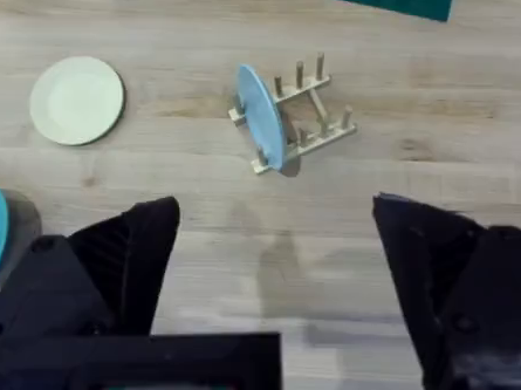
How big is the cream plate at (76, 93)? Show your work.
Physical size ≈ 11.6 cm
Edge pixels: (31, 100), (122, 100)
Size in pixels = 122 - 31 = 91 px
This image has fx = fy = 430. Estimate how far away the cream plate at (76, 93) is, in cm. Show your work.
Depth = focal length × physical size / size in pixels = 430 × 11.6 / 91 = 54.8 cm
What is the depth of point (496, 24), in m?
0.530
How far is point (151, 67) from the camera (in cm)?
53.6
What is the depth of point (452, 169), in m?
0.490
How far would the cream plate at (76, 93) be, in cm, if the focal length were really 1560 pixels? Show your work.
Depth = focal length × physical size / size in pixels = 1560 × 11.6 / 91 = 198.9 cm
